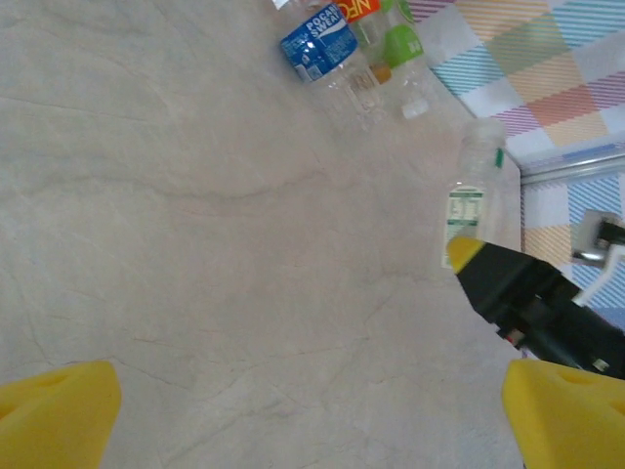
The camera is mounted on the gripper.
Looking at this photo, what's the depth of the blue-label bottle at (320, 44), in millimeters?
351 mm.
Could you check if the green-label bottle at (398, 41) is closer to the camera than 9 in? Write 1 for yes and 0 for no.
0
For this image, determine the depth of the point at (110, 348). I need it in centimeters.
About 24.5 cm.
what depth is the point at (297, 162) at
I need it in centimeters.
Roughly 37.8 cm from the viewpoint.
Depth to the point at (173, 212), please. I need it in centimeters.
28.5 cm from the camera.
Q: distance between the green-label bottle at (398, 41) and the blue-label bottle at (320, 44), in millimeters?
Roughly 139 mm.
